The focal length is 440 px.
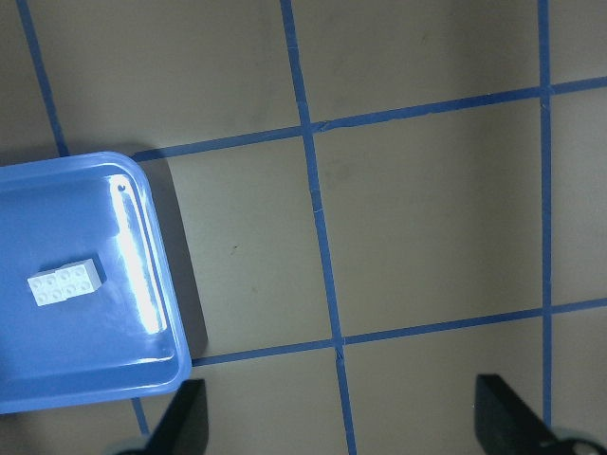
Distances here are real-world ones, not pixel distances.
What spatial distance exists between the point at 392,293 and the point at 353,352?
0.273 feet

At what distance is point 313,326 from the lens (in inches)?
19.56

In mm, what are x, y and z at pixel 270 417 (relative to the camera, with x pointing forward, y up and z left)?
(527, -227, 41)

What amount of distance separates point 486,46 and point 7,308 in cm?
57.1

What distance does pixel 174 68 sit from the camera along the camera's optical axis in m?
0.423

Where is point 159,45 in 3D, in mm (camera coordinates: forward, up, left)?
(417, 172, 138)

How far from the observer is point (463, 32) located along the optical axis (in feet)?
1.371

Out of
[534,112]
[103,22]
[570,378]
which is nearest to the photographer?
[103,22]

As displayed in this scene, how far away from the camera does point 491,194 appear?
1.509 feet

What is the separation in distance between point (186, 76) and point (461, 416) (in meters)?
0.493

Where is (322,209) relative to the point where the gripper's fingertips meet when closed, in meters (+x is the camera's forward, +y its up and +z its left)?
(0.301, 0.077, -0.007)

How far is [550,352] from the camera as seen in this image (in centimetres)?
51.0

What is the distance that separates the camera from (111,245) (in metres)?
0.467

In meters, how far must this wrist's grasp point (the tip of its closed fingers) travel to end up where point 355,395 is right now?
0.390

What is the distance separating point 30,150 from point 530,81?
0.500 m

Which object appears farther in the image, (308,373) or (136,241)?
(308,373)

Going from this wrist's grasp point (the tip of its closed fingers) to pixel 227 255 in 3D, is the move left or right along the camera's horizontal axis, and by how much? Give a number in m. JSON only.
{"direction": "left", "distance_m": 0.096}

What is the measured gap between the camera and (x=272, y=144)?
17.45 inches

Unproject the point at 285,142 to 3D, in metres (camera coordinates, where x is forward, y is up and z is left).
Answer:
(0.443, 0.085, 0.020)

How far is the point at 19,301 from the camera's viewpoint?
48.4 cm

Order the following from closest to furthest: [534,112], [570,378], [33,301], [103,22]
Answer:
[103,22], [534,112], [33,301], [570,378]

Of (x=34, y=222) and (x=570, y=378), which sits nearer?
(x=34, y=222)

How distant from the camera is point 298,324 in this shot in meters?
0.496

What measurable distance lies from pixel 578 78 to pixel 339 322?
348 mm

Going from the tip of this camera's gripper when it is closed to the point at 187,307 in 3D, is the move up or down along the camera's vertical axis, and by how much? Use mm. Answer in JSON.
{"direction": "down", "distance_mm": 31}

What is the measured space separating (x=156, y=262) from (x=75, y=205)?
0.344 feet

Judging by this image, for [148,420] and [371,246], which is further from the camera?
[148,420]
